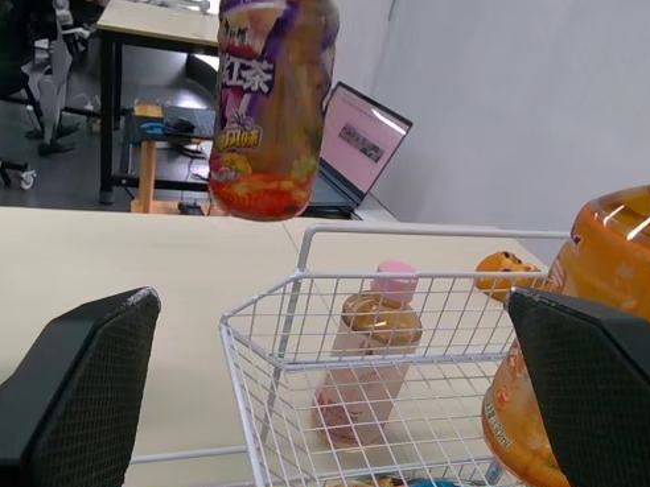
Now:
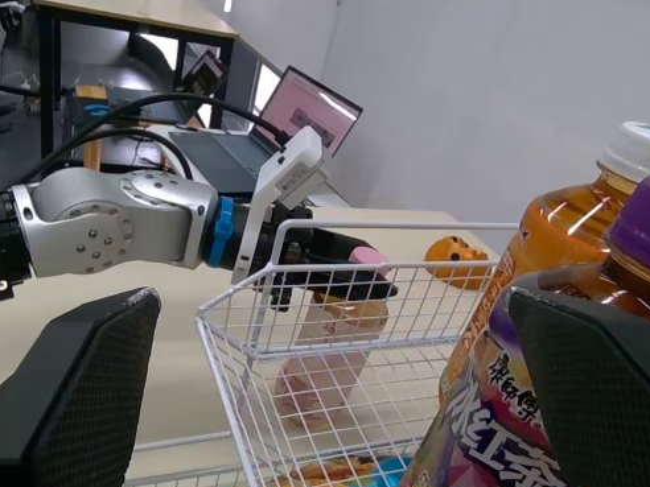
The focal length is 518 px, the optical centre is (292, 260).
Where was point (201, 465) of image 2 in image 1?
[232, 479]
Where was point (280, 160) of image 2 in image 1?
moved
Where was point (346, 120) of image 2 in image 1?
[396, 135]
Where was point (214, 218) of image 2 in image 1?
moved
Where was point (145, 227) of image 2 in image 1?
moved
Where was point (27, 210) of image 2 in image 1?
moved
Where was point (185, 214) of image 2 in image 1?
moved
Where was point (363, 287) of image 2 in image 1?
moved
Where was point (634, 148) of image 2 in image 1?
out of view
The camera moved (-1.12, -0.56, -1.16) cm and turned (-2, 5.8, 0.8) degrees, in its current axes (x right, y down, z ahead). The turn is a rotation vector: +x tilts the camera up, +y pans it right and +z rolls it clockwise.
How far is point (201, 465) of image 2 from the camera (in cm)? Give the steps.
In image 1: (232, 479)
Lens distortion: small
Without the rotation = (232, 479) rotated by (2, -5.8, -0.8) degrees = (182, 463)
Disparity in x = 182 - 201 = -19 px
Pixels from centre = 182 - 292 = -110 px
Depth = (focal length * move right - pixels from centre * move ahead) / disparity = (518 * (-1.12) - (-110) * (-1.16)) / (-19) = (-580.16 - 127.6) / (-19) = -707.76 / (-19) = 37.3 cm
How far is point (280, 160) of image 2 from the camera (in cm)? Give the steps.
In image 1: it moved, so can't triangulate
Depth by eye ~ 35.2 cm
